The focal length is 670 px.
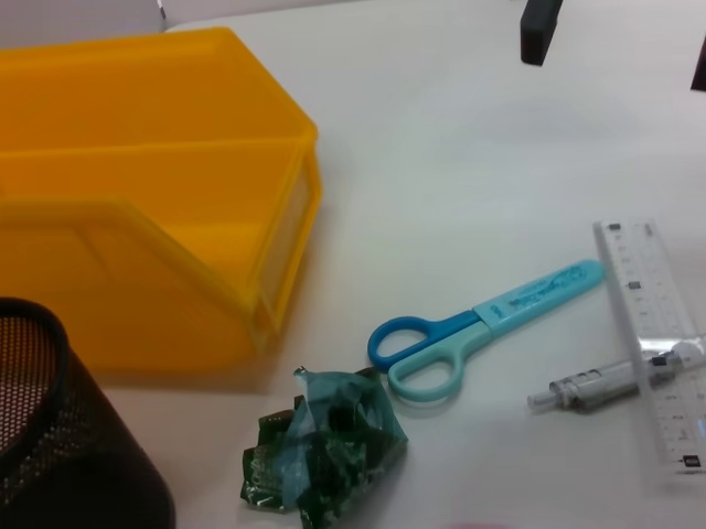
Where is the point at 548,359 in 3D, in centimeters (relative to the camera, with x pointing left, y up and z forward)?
(-9.2, -4.2, 30.4)

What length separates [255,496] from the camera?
0.27 metres

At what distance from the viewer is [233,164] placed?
383 mm

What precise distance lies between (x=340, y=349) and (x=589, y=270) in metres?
0.13

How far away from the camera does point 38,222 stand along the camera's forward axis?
0.26 metres

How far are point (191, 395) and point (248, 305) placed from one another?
7.5cm

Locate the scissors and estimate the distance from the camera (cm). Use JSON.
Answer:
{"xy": [485, 326], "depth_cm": 31.3}

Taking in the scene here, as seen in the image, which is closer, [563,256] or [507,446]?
[507,446]

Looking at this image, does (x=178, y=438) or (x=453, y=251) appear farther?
(x=453, y=251)

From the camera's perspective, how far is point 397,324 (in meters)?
0.33

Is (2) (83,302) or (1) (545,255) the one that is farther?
(1) (545,255)

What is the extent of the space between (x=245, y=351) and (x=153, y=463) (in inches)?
2.49

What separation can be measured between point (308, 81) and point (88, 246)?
0.32m

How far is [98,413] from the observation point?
0.22 m

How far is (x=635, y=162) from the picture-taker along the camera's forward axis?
0.40 metres

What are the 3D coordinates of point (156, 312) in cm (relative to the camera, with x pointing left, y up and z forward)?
(8.2, -2.0, 29.3)

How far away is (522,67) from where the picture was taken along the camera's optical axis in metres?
0.50

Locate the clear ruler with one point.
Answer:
[656,332]

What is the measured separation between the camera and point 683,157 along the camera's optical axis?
0.39 metres
